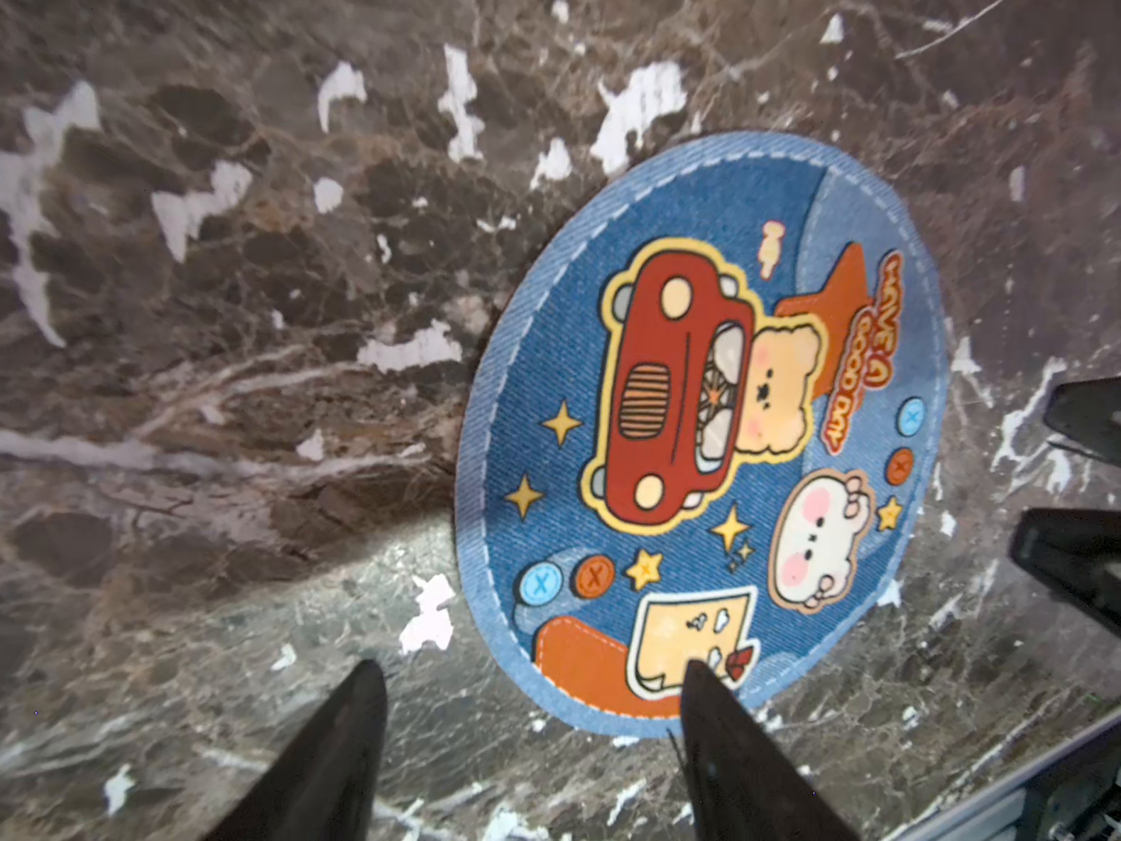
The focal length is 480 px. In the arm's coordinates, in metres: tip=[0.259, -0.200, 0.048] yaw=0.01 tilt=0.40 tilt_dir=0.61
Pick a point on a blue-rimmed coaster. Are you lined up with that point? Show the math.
Blue-rimmed coaster: pixel (699, 437)
Where the gripper would land: (485, 575)
Error right in the picture: about 0.066 m
Error up in the picture: about 0.030 m
Picture right, in the arm's axes = (cos(yaw), sin(yaw)) = (cos(0.01), sin(0.01)) = (1.000, 0.010)
Picture up, in the arm's axes = (-sin(yaw), cos(yaw)) = (-0.010, 1.000)
Move = error right * picture right + error up * picture up = 0.066 * (1.000, 0.010) + 0.030 * (-0.010, 1.000) = (0.066, 0.031) m
New position = tip + move = (0.259, -0.200) + (0.066, 0.031) = (0.325, -0.169) m
Distance to move = sqrt(0.066^2 + 0.031^2) = 0.073 m
Lined up (within 0.02 m)? 0.073 >= 0.02, so no
